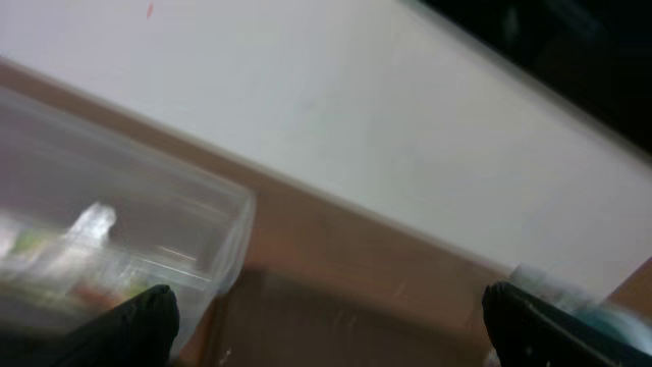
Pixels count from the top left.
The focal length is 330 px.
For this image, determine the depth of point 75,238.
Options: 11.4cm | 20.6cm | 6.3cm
20.6cm
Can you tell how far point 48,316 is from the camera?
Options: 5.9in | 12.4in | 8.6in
8.6in
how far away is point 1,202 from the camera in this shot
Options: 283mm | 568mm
283mm
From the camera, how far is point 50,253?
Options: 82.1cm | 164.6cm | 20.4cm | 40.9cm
20.4cm
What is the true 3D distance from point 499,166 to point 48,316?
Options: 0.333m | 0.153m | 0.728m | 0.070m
0.728m
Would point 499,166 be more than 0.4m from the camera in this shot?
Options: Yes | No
Yes
